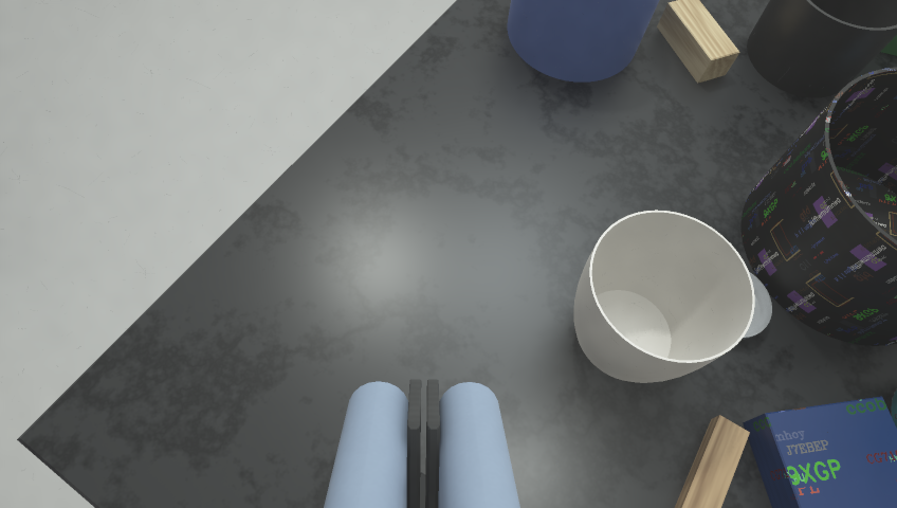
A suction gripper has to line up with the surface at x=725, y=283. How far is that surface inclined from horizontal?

87°.

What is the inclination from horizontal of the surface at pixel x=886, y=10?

88°.

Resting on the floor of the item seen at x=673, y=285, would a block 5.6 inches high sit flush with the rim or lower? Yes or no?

No.

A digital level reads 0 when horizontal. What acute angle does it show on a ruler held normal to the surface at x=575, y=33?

0°.

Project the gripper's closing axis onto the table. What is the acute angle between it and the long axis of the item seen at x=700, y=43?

68°.

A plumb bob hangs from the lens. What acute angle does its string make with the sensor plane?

63°.

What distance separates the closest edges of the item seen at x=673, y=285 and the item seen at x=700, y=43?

7.7 inches.

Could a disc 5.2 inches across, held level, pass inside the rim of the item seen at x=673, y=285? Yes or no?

No.

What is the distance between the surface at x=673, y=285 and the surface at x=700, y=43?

8.6 inches.

